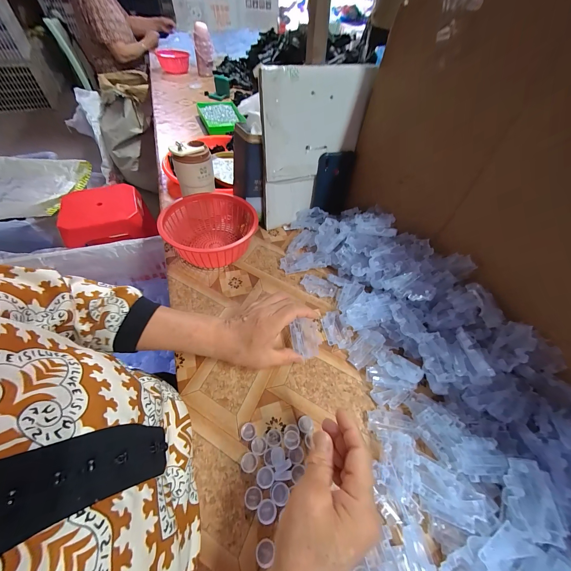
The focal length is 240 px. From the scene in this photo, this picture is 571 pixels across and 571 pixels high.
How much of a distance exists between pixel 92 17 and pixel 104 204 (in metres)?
1.520

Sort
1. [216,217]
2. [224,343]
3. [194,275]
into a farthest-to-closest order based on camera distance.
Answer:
1. [216,217]
2. [194,275]
3. [224,343]

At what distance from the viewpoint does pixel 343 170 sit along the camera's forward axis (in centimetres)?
52.8

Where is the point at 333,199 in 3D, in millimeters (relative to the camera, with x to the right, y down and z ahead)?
(114, -202, 571)

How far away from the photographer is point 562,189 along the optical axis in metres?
0.454

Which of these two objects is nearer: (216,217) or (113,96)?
(216,217)

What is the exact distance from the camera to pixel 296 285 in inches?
19.05

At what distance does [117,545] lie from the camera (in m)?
0.157

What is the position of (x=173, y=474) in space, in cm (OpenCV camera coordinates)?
(-11.7, 19.8, 25.4)

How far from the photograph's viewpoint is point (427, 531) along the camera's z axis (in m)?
0.275

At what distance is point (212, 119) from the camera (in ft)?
3.232

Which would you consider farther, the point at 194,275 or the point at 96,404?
the point at 194,275

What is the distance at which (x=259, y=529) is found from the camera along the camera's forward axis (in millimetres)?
263

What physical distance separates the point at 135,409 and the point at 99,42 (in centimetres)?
244.2

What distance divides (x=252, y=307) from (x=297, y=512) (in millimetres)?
233

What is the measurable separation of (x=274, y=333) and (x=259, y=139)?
358mm

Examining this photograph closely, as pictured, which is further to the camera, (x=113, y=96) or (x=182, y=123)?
(x=113, y=96)

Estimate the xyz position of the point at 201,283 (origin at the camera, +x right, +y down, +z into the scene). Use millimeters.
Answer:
(-164, -4, 473)

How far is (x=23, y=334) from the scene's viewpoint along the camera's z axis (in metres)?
0.192

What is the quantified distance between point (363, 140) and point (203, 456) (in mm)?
585

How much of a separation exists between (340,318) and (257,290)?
16.5 cm

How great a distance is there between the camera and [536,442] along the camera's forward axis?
0.950 feet

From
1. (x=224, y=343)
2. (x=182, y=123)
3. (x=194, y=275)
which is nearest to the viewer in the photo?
(x=224, y=343)
